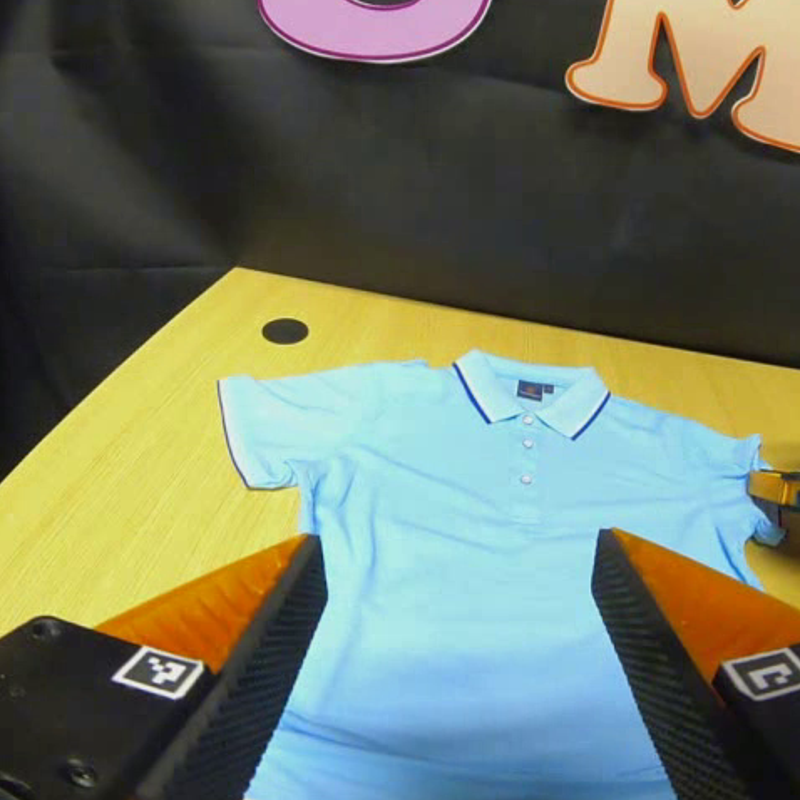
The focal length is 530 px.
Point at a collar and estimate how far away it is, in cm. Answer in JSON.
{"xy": [487, 374], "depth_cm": 53.2}
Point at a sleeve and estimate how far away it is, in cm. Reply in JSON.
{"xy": [293, 415], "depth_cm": 45.1}
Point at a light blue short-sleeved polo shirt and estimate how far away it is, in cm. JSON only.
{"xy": [457, 733], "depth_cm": 22.3}
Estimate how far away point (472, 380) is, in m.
0.522
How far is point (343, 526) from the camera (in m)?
0.355
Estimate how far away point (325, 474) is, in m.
0.396
